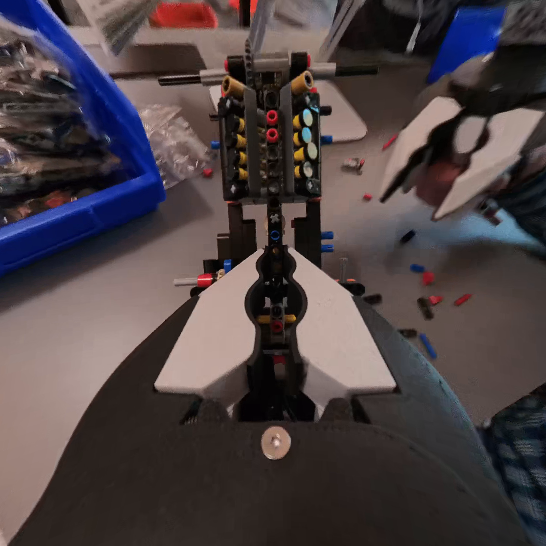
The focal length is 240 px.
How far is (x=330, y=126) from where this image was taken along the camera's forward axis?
0.38 m

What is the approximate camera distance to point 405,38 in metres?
0.53

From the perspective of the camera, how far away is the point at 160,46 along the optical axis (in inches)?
17.40

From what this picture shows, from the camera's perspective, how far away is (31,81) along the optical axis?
17.9 cm

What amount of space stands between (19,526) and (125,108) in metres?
0.29

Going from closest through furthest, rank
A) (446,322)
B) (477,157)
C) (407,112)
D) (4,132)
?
(477,157) < (4,132) < (446,322) < (407,112)

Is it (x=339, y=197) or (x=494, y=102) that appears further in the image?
(x=339, y=197)

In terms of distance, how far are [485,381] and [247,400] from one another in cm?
23.2

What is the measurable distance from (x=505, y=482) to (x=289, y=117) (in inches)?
12.95

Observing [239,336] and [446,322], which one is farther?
[446,322]

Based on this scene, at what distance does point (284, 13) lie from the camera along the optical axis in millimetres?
2524

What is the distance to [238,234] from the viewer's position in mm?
149

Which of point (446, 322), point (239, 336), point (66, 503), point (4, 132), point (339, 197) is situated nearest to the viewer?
point (66, 503)

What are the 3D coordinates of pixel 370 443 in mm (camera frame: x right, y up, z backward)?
(20, -35, -48)

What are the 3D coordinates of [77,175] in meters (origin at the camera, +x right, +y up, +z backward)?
(-0.172, 0.085, -0.216)

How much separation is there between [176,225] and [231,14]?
3220 millimetres

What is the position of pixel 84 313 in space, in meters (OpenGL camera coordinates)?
(-0.165, -0.036, -0.214)

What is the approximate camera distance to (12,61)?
0.18 metres

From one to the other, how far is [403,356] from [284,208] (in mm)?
250

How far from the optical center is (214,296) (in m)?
0.10

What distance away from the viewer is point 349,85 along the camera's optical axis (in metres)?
0.46

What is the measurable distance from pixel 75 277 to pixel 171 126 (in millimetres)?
229
